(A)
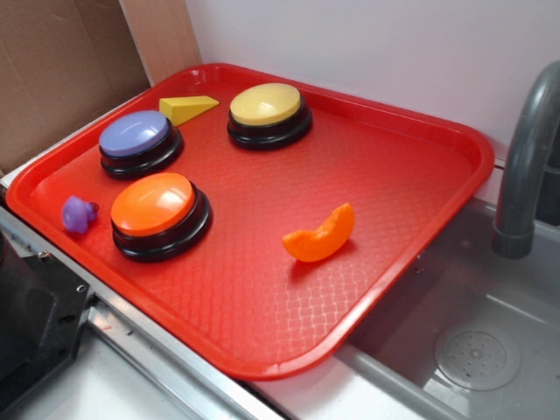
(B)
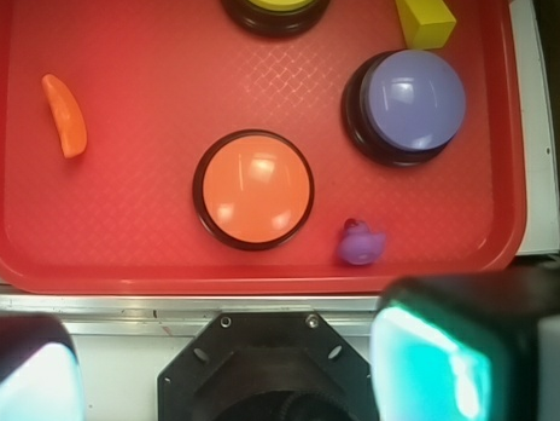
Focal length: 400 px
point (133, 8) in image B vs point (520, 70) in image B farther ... point (520, 70) in image B
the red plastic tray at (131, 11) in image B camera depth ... 28.9 cm
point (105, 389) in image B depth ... 27.3 cm
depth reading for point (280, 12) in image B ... 27.9 cm
